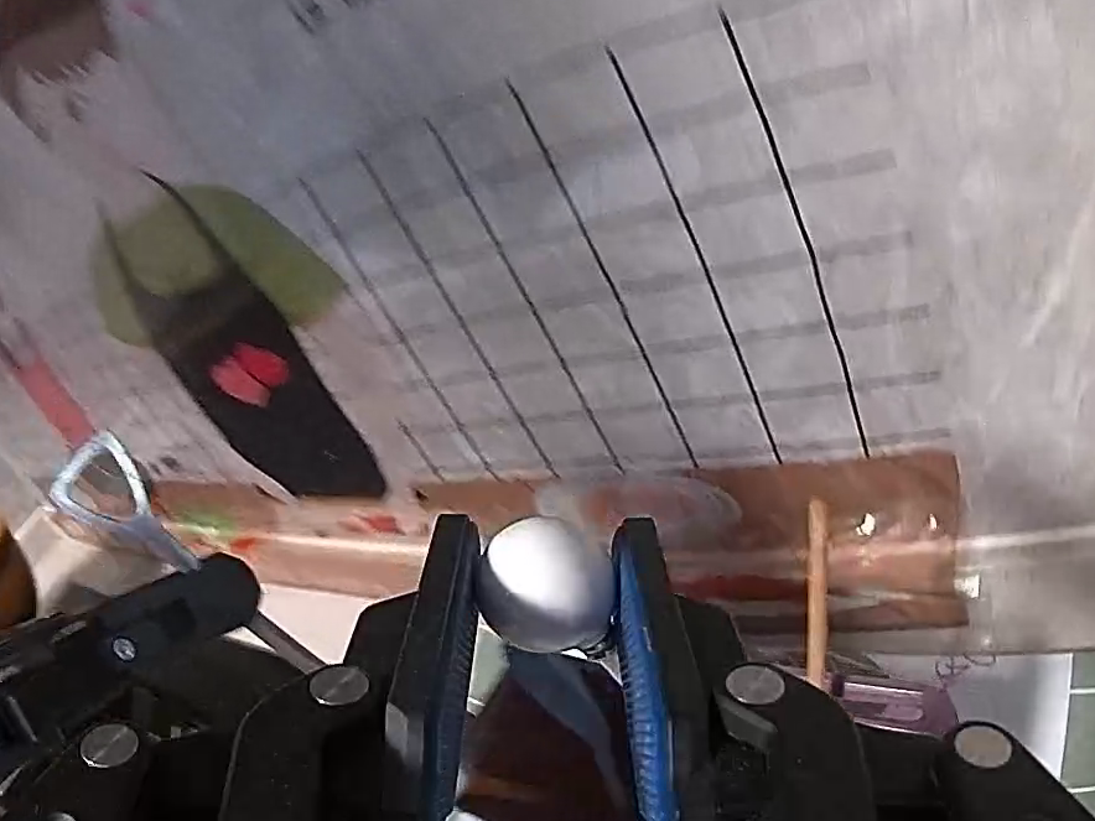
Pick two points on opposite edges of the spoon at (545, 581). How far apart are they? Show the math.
True span ≈ 2.2 cm
Edges: (545, 516), (545, 653)
Span in pixels = 653 - 516 = 137 px
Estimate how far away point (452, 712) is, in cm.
8.4
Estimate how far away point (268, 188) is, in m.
0.347
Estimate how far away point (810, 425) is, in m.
0.306
